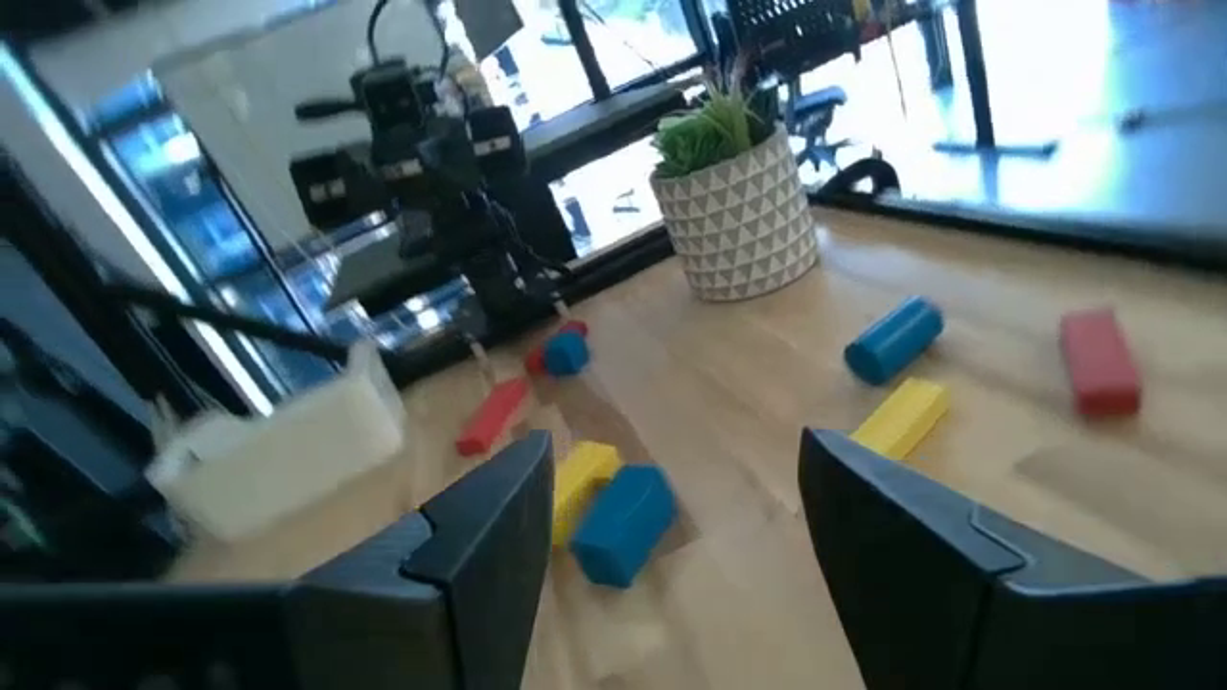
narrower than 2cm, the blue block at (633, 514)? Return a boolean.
False
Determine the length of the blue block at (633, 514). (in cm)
Roughly 7.0cm
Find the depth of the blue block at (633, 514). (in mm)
Roughly 328mm
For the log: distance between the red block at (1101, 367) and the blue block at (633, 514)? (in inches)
Roughly 9.7in
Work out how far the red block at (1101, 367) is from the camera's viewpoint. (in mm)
Roughly 305mm
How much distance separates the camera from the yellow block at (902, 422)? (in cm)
Roughly 32.7cm
